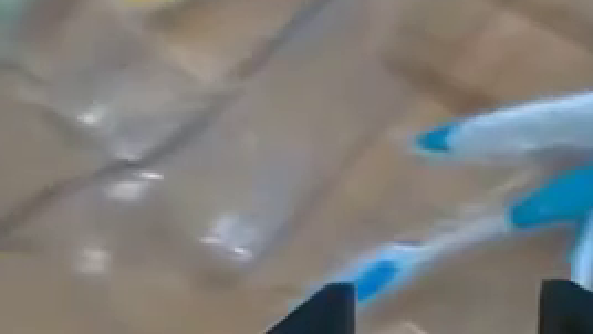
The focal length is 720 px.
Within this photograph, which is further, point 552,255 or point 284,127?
point 284,127

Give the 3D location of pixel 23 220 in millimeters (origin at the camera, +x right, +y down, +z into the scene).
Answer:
(-114, 23, 318)

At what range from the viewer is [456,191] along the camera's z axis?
0.236 metres

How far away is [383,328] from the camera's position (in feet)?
0.750

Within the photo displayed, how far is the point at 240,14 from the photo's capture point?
1.004 feet

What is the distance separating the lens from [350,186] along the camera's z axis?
25.5cm

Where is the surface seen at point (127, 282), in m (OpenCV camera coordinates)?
(-0.063, 0.044, 0.284)

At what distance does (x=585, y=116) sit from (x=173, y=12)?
0.192 metres

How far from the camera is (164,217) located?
287mm

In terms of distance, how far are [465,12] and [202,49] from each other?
112mm

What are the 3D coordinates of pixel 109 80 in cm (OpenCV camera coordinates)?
(-8.0, -3.7, 32.5)

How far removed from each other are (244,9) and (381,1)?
6.1cm

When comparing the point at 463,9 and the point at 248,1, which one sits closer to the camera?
the point at 463,9

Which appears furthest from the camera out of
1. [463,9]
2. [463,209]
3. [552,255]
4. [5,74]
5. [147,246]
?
[5,74]

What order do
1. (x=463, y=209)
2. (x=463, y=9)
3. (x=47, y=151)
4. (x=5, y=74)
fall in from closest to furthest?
(x=463, y=209)
(x=463, y=9)
(x=47, y=151)
(x=5, y=74)

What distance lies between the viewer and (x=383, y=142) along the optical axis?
255 mm

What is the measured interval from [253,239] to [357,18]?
9.5cm

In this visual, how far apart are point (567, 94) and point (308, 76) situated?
0.326 feet

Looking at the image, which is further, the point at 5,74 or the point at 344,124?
the point at 5,74

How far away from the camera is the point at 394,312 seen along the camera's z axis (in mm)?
229

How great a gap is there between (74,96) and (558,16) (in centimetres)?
20.9

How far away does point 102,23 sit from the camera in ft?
1.111

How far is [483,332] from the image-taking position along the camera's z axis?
212 millimetres
